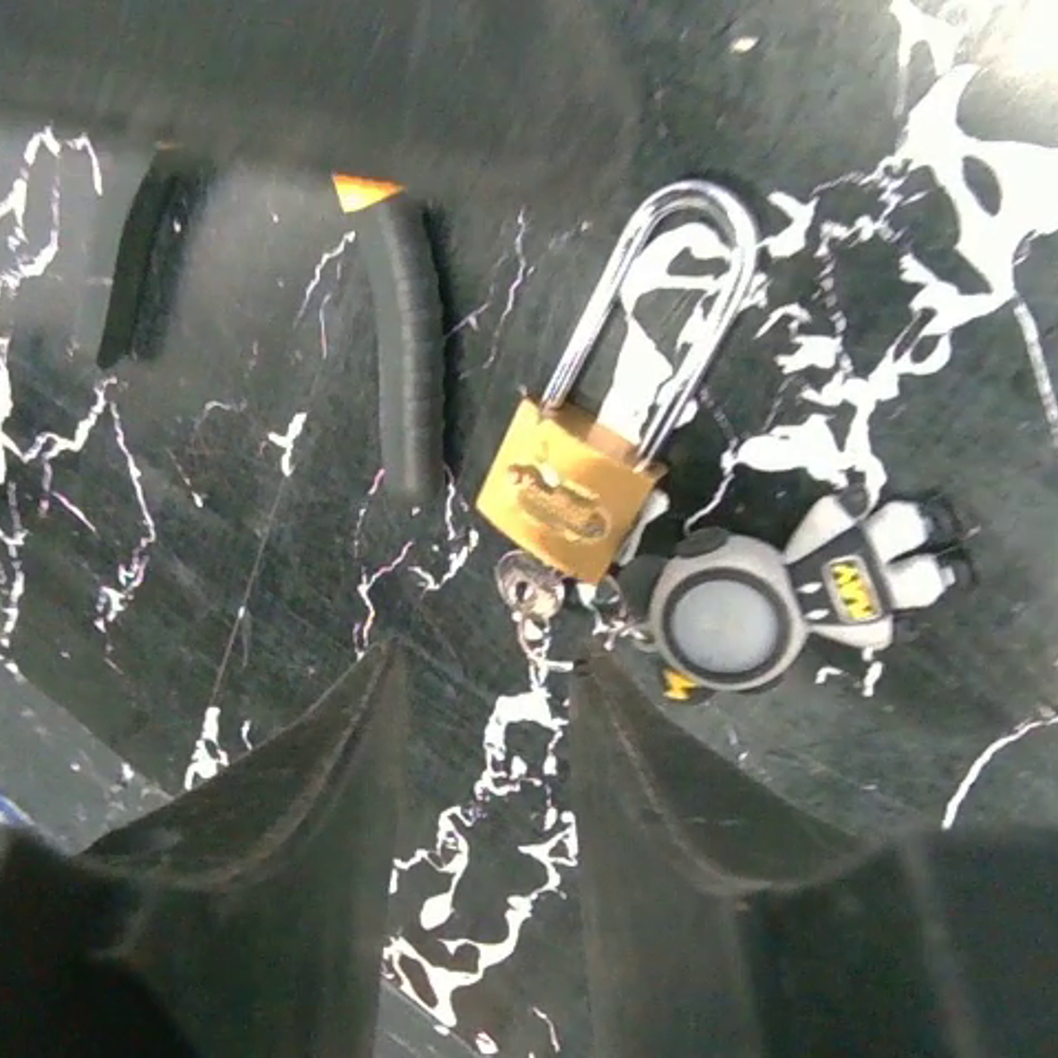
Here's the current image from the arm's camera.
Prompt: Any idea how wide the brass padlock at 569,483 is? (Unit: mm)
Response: ~25 mm.

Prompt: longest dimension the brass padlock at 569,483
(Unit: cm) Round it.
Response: ~7 cm.

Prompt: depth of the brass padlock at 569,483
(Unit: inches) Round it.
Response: ~7 in.

